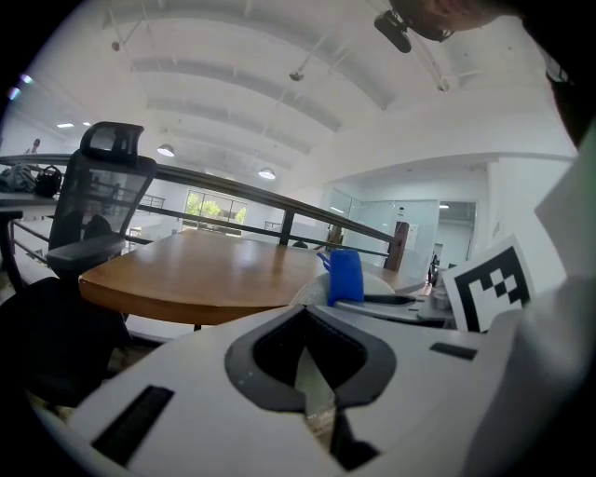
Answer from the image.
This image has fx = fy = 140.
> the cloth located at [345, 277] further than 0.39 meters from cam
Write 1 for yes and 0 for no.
0
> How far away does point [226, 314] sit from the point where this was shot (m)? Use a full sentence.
The distance between the lens and point [226, 314] is 0.14 meters.
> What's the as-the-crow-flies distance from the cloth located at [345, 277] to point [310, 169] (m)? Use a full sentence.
Between the cloth located at [345, 277] and point [310, 169], the distance is 4.42 meters.
